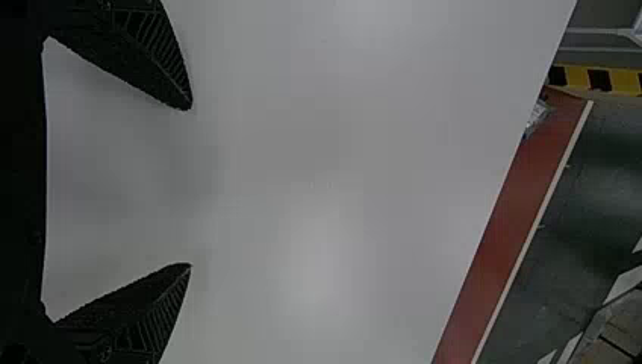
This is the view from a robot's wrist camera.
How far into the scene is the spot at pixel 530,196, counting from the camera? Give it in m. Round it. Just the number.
2.3
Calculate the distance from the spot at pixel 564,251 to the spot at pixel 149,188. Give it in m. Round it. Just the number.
4.0
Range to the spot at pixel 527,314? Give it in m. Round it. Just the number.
3.3
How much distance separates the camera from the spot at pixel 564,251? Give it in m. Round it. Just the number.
3.2
